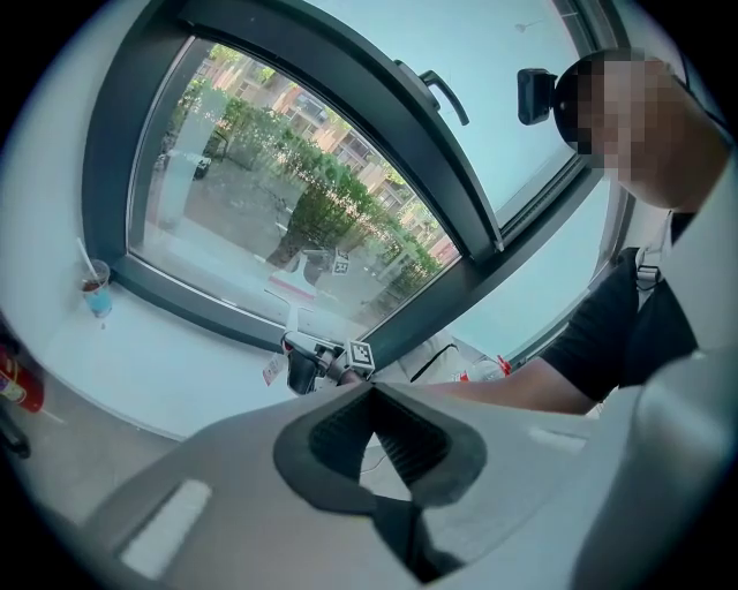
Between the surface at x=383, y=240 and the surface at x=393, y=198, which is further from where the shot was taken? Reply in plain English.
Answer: For the surface at x=393, y=198 versus the surface at x=383, y=240, the deeper object is the surface at x=383, y=240.
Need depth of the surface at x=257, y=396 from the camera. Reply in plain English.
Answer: From the lens, the surface at x=257, y=396 is about 41.6 centimeters away.
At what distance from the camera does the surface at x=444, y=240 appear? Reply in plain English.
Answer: The range from the camera to the surface at x=444, y=240 is 48.8 centimeters.
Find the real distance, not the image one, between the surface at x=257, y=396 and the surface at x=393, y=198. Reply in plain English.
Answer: distance from the surface at x=257, y=396 to the surface at x=393, y=198 is roughly 66.4 centimeters
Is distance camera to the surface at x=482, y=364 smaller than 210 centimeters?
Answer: yes
